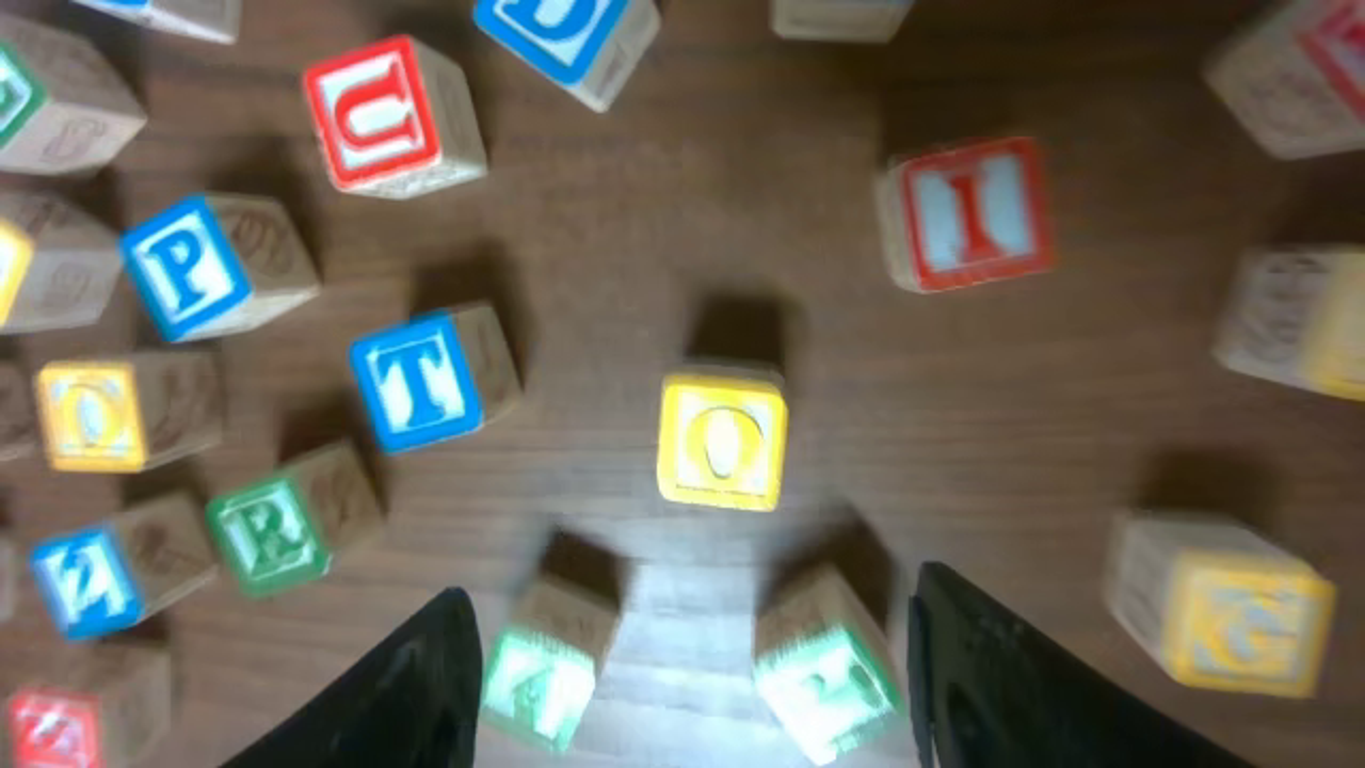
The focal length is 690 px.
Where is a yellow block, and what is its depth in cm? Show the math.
Position in the image: (721, 425)
Endpoints: (716, 505), (728, 376)
Size in the image = √((728 - 716)² + (505 - 376)²) = 130 px
Physical size ≈ 3.3 cm
Depth = focal length × physical size / size in the image = 690 × 3.3 / 130 = 17.5 cm
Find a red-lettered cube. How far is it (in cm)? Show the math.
Position in the image: (391, 103)
Endpoints: (321, 140), (471, 97)
Size in the image = √((471 - 321)² + (140 - 97)²) = 156 px
Physical size ≈ 4.0 cm
Depth = focal length × physical size / size in the image = 690 × 4.0 / 156 = 17.7 cm
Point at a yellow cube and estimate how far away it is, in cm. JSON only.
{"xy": [1221, 600], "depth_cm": 16.1}
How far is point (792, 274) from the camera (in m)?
0.190
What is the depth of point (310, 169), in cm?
20.3
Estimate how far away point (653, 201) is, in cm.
19.2
